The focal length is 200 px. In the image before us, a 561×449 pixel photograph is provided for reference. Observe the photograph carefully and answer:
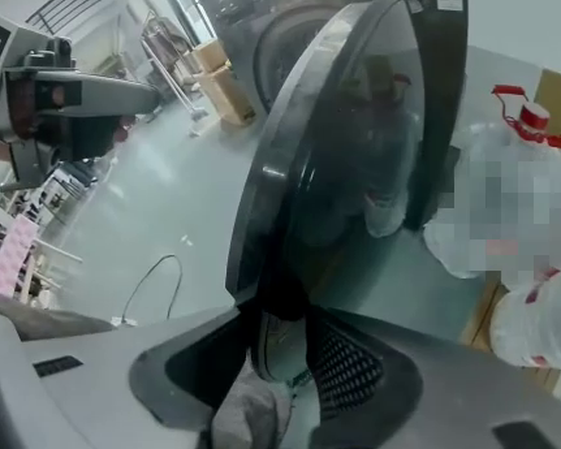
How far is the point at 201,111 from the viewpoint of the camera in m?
1.707

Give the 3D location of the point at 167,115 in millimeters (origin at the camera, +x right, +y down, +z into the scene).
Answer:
(-1961, -1851, 2784)

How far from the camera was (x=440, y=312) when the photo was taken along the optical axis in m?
0.504

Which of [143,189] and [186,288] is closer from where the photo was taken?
[186,288]

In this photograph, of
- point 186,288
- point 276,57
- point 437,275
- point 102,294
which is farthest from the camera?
point 102,294

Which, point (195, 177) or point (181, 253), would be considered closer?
point (181, 253)

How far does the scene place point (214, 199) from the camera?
1.162 metres

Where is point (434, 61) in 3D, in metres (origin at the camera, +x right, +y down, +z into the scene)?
(0.271, -0.274, 0.221)

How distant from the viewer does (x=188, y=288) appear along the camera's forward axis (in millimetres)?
893

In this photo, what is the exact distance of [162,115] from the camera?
296.6 cm

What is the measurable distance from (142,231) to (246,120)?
1204mm

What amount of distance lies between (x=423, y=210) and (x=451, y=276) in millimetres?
254

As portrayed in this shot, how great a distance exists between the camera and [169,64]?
2267mm

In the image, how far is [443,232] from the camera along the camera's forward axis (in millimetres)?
525

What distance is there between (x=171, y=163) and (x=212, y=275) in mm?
1352

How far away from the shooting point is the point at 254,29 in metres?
0.332

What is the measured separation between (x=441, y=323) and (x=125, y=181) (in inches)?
113.05

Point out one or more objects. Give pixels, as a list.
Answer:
- door [344, 129]
